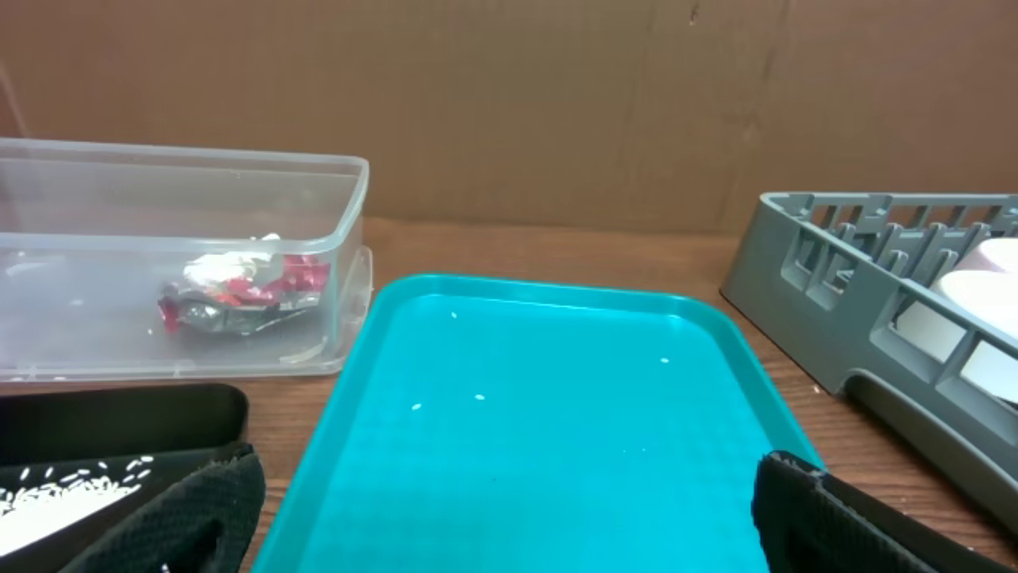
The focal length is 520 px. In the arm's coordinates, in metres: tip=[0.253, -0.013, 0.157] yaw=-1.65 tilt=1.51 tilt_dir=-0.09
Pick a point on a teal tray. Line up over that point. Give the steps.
Teal tray: pixel (557, 416)
Going straight down, the gripper lands: below the picture
Gap right in the picture ≈ 0.049 m
Gap up in the picture ≈ 0.191 m
Picture right, in the arm's axes = (cos(yaw), sin(yaw)) = (cos(-1.65), sin(-1.65)) = (-0.079, -0.997)
Picture up, in the arm's axes = (-sin(yaw), cos(yaw)) = (0.997, -0.079)
Move = gap right * picture right + gap up * picture up = 0.049 * (-0.079, -0.997) + 0.191 * (0.997, -0.079) = (0.187, -0.064) m
Target = tip + move = (0.253, -0.013) + (0.187, -0.064) = (0.440, -0.077) m
Length of the move = sqrt(0.187^2 + (-0.064)^2) = 0.198 m
Lined up to begin with (within 0.02 m)? 0.198 >= 0.02, so no
